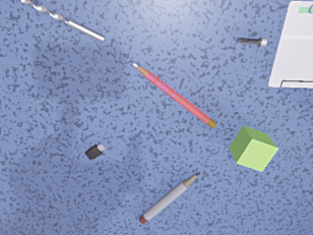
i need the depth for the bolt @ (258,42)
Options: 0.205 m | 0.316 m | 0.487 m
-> 0.316 m
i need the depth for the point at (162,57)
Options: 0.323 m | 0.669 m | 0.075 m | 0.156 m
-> 0.323 m
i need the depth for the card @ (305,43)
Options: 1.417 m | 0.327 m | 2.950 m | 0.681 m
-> 0.327 m
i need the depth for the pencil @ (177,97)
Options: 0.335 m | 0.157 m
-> 0.335 m
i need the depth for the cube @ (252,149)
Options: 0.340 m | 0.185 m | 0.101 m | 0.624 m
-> 0.340 m
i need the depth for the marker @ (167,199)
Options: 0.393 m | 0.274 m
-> 0.393 m
